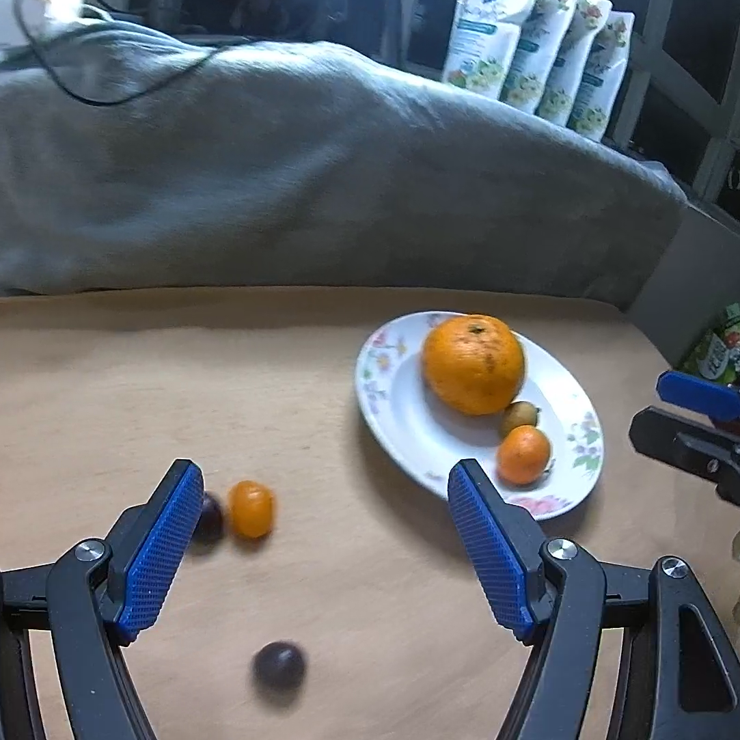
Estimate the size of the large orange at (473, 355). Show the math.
True span ≈ 6.6 cm
Edge pixels: (473, 314), (473, 415)
Apparent span = 415 - 314 = 101 px
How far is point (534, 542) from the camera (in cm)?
7.3
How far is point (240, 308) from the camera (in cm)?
31.4
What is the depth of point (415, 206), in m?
0.301
